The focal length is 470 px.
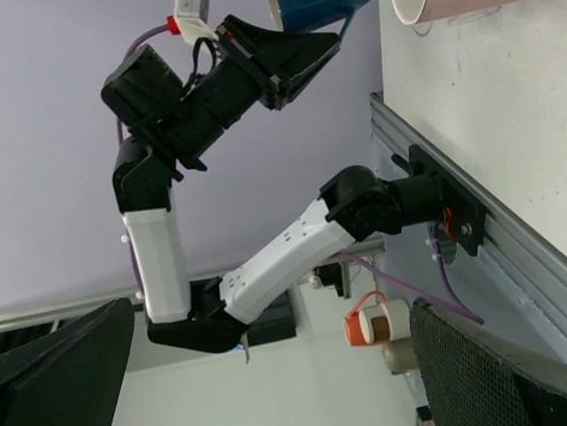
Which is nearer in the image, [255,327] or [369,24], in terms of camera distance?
[369,24]

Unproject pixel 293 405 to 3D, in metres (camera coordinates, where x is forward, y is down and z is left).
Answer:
(2.977, 1.226, -0.061)

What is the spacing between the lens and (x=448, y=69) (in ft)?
1.793

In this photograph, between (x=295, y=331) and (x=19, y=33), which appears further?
(x=295, y=331)

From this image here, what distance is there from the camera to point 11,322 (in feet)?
3.143

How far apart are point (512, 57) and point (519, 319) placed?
10.34 inches

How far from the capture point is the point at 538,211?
1.404 ft

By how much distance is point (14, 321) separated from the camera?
3.145 ft

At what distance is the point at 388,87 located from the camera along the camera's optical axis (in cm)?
76.9

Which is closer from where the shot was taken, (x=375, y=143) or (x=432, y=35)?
(x=432, y=35)

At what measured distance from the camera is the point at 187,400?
10.389ft

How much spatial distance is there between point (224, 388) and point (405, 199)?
114.63 inches

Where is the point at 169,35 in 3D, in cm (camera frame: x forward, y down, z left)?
(74.3, -27.9, 17.9)

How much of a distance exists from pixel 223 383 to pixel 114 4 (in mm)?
2924

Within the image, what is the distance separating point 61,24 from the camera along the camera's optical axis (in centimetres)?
71.3

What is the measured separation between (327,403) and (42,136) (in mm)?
2614

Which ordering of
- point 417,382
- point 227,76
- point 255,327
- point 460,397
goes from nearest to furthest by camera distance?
point 460,397
point 227,76
point 417,382
point 255,327

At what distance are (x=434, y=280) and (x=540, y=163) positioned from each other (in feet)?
1.118

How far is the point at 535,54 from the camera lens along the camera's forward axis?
15.38 inches

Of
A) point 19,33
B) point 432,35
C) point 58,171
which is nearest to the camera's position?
point 432,35

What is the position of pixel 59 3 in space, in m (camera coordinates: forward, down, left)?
(0.697, -0.313, 0.334)

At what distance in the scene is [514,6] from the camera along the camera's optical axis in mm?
406

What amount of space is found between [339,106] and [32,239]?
24.71 inches
